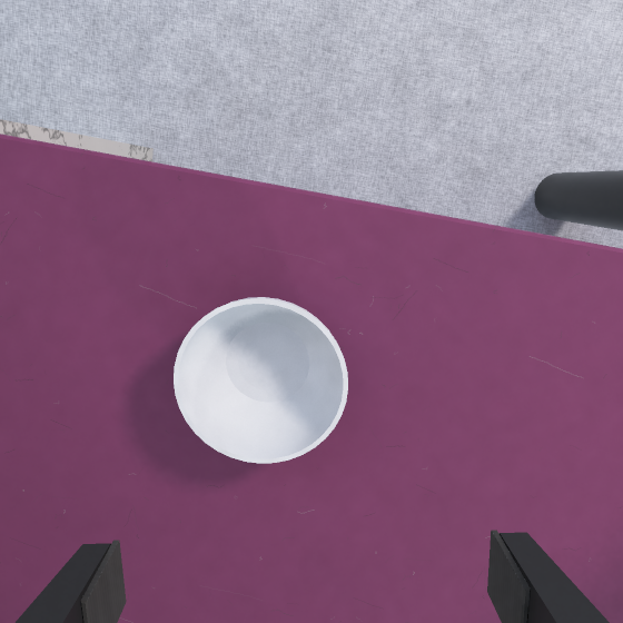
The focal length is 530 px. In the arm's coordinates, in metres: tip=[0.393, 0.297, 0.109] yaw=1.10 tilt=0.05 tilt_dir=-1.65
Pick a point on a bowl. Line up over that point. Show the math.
Bowl: pixel (260, 381)
Where the gripper would land: (319, 327)
Gap right in the picture ≈ -0.041 m
Gap up in the picture ≈ -0.045 m
Picture right, in the arm's axes = (cos(yaw), sin(yaw)) = (cos(1.10), sin(1.10)) = (0.454, 0.891)
Picture up, in the arm's axes = (-sin(yaw), cos(yaw)) = (-0.891, 0.454)
Move = gap right × picture right + gap up × picture up = -0.041 × (0.454, 0.891) + (-0.045) × (-0.891, 0.454) = (0.021, -0.057) m
New position = tip + move = (0.393, 0.297) + (0.021, -0.057) = (0.414, 0.240) m
Length of the move = √(0.021² + (-0.057)²) = 0.061 m
Lined up before the move (within 0.02 m)? 0.061 ≥ 0.02, so no
